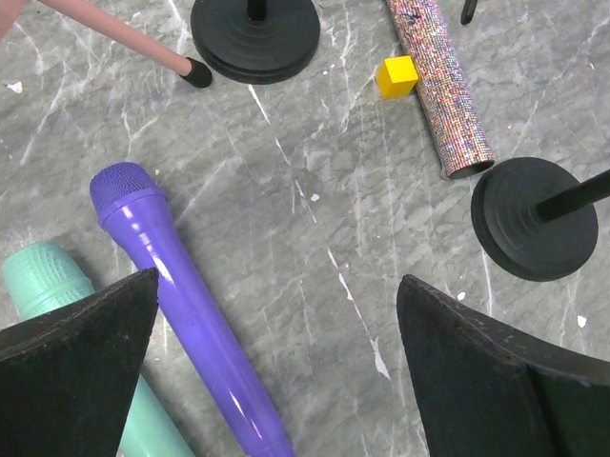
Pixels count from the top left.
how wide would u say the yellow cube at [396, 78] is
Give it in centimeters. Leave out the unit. 3.5
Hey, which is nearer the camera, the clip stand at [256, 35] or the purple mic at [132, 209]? purple mic
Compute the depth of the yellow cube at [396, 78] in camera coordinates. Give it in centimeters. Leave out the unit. 35.1
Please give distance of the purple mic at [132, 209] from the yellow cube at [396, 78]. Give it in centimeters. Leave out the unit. 24.0
